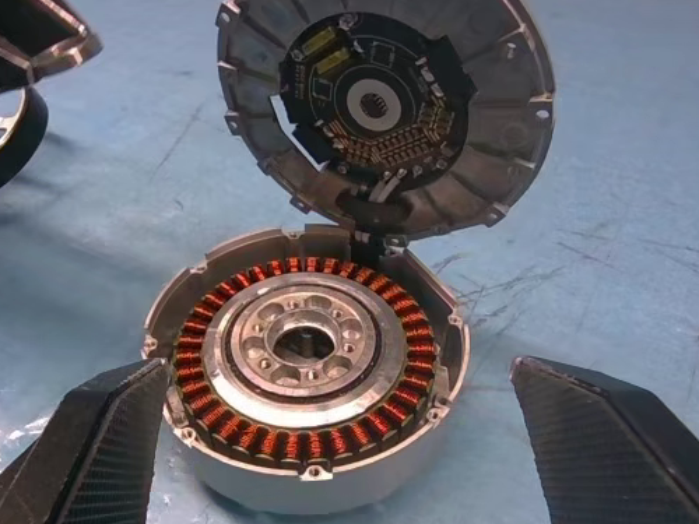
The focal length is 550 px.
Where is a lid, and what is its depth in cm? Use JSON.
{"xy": [393, 99], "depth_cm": 15.0}
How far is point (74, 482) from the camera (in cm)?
6.6
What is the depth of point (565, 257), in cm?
21.7
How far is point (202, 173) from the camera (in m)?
0.27
